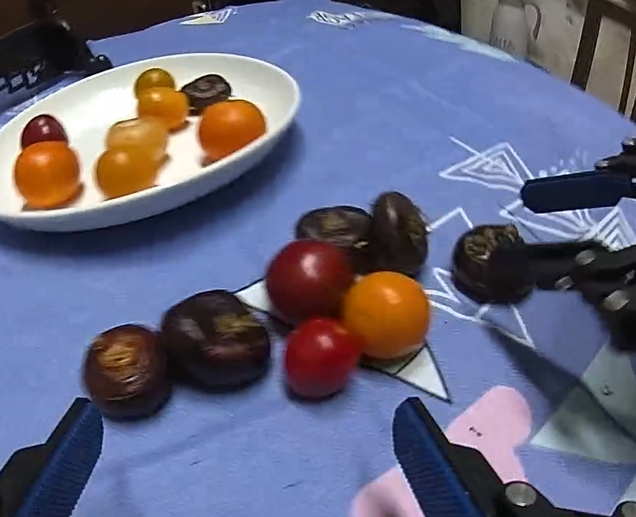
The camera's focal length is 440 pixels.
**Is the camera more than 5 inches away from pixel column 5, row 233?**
Yes

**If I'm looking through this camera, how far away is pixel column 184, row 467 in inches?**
5.8

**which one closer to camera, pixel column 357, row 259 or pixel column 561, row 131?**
pixel column 357, row 259

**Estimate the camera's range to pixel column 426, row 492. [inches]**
3.6

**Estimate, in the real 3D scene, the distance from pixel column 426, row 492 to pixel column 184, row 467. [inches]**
3.8

